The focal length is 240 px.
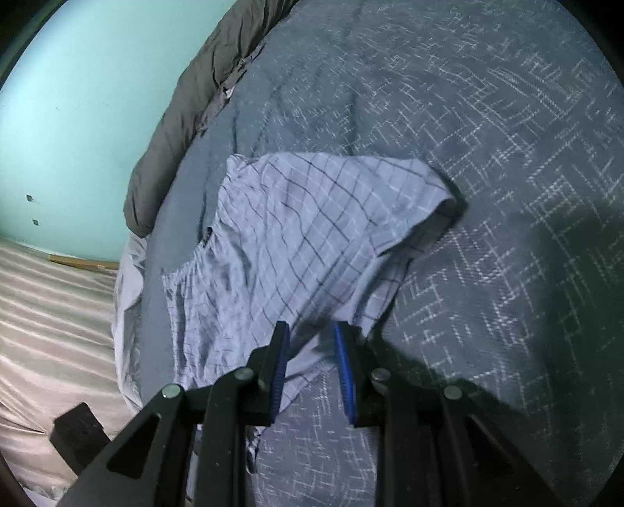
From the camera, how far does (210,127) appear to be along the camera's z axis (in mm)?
544

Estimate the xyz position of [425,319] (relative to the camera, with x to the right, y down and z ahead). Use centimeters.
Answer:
(4.4, 2.0, 8.4)

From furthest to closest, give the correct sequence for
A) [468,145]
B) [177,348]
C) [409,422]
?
[177,348]
[468,145]
[409,422]

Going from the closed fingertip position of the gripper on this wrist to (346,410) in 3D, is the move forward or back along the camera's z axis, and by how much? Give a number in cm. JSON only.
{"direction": "back", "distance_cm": 5.6}

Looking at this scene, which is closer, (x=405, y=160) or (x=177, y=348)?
(x=405, y=160)

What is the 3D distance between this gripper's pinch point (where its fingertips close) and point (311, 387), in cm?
3.1

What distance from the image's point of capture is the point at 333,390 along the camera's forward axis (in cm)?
10.9

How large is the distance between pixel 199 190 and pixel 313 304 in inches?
15.92

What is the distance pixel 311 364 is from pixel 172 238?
22.02 inches

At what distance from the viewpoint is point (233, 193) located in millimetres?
230

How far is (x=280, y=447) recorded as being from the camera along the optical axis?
124 millimetres

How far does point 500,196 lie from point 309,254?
0.103m

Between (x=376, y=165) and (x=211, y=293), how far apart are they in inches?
8.53

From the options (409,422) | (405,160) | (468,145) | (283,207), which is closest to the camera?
(409,422)

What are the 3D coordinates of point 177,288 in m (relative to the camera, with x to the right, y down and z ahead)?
(-0.208, 0.033, 0.332)

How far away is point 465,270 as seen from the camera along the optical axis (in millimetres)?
75

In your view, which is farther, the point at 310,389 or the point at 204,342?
the point at 204,342

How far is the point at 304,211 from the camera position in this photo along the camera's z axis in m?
0.153

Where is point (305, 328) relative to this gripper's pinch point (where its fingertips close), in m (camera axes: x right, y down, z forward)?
(-0.004, -0.003, 0.002)

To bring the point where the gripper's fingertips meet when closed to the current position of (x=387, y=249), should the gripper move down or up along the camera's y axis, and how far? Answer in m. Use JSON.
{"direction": "up", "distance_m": 0.044}

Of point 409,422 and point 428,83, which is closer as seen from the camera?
point 409,422

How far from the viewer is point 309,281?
0.133m

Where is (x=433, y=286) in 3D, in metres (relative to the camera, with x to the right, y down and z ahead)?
(0.047, 0.008, 0.084)

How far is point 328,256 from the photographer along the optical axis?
12.6 cm

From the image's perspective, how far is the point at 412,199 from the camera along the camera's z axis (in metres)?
0.094

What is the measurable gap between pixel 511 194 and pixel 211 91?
0.837 m

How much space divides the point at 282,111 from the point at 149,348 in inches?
30.94
